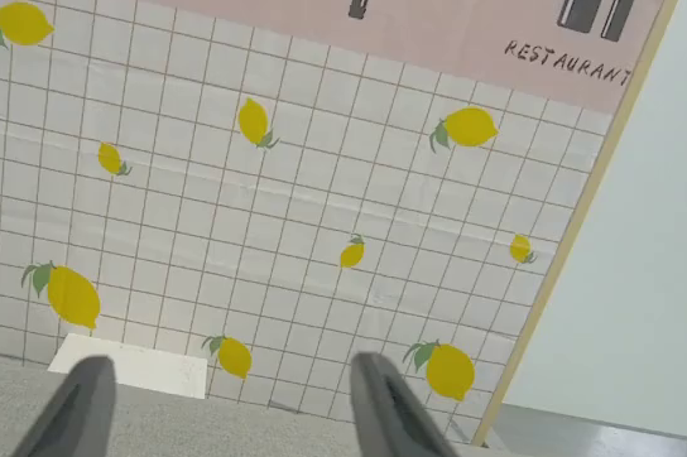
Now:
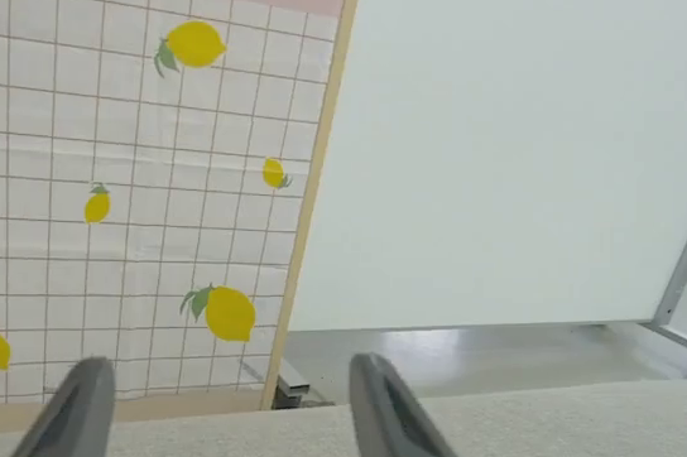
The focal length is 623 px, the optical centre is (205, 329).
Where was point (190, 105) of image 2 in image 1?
[453, 178]
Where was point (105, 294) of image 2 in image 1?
[341, 331]
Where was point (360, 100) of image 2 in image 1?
[619, 191]
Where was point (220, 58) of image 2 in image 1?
[490, 141]
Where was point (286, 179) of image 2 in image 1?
[531, 256]
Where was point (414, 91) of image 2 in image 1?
[680, 189]
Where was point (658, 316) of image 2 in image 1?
out of view
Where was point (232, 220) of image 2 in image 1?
[472, 285]
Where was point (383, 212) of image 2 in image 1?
[624, 304]
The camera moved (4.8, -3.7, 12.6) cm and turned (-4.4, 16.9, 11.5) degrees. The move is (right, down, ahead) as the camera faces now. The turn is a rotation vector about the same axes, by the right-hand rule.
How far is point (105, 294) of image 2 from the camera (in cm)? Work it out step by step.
In image 1: (341, 331)
Lens distortion: small
Without the rotation = (341, 331) rotated by (4.4, -16.9, -11.5) degrees = (149, 275)
Parallax in x = 149 - 105 = 44 px
Pixels from centre = 149 - 205 = -56 px
Depth = (focal length * move right - pixels from centre * move ahead) / parallax = (623 * 4.8 - (-56) * 12.6) / 44 = (2990.4 - (-705.6)) / 44 = 3696 / 44 = 84.0 cm
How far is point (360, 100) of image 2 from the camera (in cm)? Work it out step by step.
In image 1: (619, 191)
Lens distortion: too large to triangulate
Depth: about 102.8 cm
